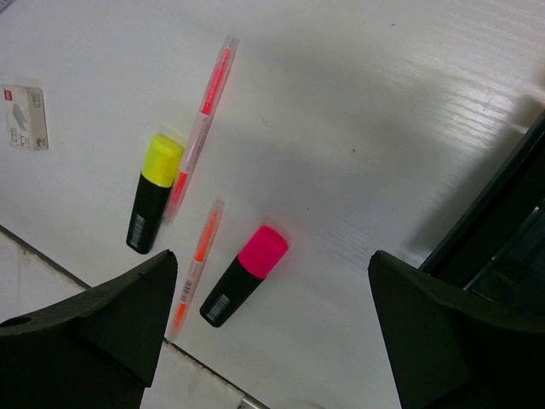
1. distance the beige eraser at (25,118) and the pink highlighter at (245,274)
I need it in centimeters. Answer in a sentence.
The distance separating the beige eraser at (25,118) and the pink highlighter at (245,274) is roughly 24.0 cm.
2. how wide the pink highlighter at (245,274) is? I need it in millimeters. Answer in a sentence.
In reality, the pink highlighter at (245,274) is 27 mm wide.
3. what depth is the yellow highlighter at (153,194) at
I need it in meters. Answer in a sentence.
From the viewpoint of this photo, the yellow highlighter at (153,194) is 0.263 m away.
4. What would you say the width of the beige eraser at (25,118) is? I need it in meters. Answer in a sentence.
The beige eraser at (25,118) is approximately 0.034 m in width.
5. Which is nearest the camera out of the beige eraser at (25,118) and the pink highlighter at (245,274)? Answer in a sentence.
The beige eraser at (25,118) and the pink highlighter at (245,274) differ in depth, and the closer of them is the pink highlighter.
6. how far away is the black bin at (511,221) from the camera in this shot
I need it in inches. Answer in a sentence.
The black bin at (511,221) lies at roughly 6.1 in from the camera.
